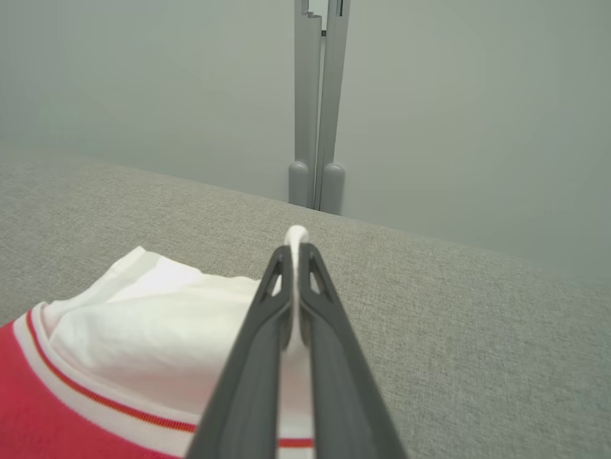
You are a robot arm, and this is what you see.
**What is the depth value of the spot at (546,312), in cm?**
~21.8 cm

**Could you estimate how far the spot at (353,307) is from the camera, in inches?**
~8.1 in

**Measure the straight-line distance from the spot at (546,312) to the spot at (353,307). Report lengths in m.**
~0.130 m

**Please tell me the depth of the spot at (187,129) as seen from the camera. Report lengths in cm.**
~62.3 cm

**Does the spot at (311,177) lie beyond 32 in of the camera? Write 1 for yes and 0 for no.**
0

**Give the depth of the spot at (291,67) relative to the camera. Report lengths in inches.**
~19.4 in

